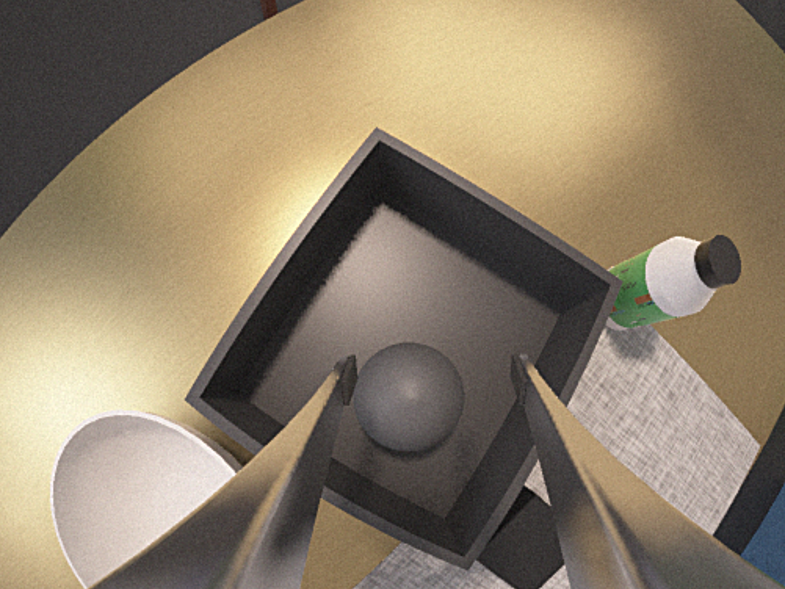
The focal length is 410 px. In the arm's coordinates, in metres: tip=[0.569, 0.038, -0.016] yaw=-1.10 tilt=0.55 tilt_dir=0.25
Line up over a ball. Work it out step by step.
Ball: at (408, 397)
Spot straight below the gripper: (412, 368)
Gap right in the picture ≈ -0.003 m
Gap up in the picture ≈ -0.015 m
Picture right, in the arm's axes = (cos(yaw), sin(yaw)) = (cos(-1.10), sin(-1.10)) = (0.454, -0.891)
Picture up, in the arm's axes = (-sin(yaw), cos(yaw)) = (0.891, 0.454)
Move = gap right · picture right + gap up · picture up = -0.003 · (0.454, -0.891) + (-0.015) · (0.891, 0.454) = (-0.015, -0.004) m
Goal = tip + move = (0.569, 0.038) + (-0.015, -0.004) = (0.554, 0.034) m
Length of the move = √((-0.015)² + (-0.004)²) = 0.016 m
Lined up to begin with (within 0.02 m)? 0.016 < 0.02, so yes
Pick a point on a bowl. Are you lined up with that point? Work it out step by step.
Bowl: at (129, 486)
Spot straight below the gripper: (412, 368)
Gap right in the picture ≈ -0.210 m
Gap up in the picture ≈ -0.105 m
Picture right, in the arm's axes = (cos(yaw), sin(yaw)) = (cos(-1.10), sin(-1.10)) = (0.454, -0.891)
Picture up, in the arm's axes = (-sin(yaw), cos(yaw)) = (0.891, 0.454)
Move = gap right · picture right + gap up · picture up = -0.210 · (0.454, -0.891) + (-0.105) · (0.891, 0.454) = (-0.189, 0.139) m
Goal = tip + move = (0.569, 0.038) + (-0.189, 0.139) = (0.380, 0.177) m
Length of the move = √((-0.189)² + 0.139²) = 0.235 m
Lined up (within 0.02 m)? 0.235 ≥ 0.02, so no
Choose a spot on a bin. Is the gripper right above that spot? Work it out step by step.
Bin: at (422, 285)
Spot straight below the gripper: (412, 368)
Gap right in the picture ≈ 0.011 m
Gap up in the picture ≈ 0.059 m
Picture right, in the arm's axes = (cos(yaw), sin(yaw)) = (cos(-1.10), sin(-1.10)) = (0.454, -0.891)
Picture up, in the arm's axes = (-sin(yaw), cos(yaw)) = (0.891, 0.454)
Move = gap right · picture right + gap up · picture up = 0.011 · (0.454, -0.891) + 0.059 · (0.891, 0.454) = (0.058, 0.017) m
Goal = tip + move = (0.569, 0.038) + (0.058, 0.017) = (0.627, 0.055) m
Length of the move = √(0.058² + 0.017²) = 0.060 m
Lined up (within 0.02 m)? 0.060 ≥ 0.02, so no
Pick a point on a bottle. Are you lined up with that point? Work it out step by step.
Bottle: at (672, 279)
Spot straight below the gripper: (412, 368)
Gap right in the picture ≈ 0.153 m
Gap up in the picture ≈ 0.045 m
Picture right, in the arm's axes = (cos(yaw), sin(yaw)) = (cos(-1.10), sin(-1.10)) = (0.454, -0.891)
Picture up, in the arm's axes = (-sin(yaw), cos(yaw)) = (0.891, 0.454)
Move = gap right · picture right + gap up · picture up = 0.153 · (0.454, -0.891) + 0.045 · (0.891, 0.454) = (0.110, -0.116) m
Goal = tip + move = (0.569, 0.038) + (0.110, -0.116) = (0.679, -0.078) m
Length of the move = √(0.110² + (-0.116)²) = 0.160 m
Lined up (within 0.02 m)? 0.160 ≥ 0.02, so no
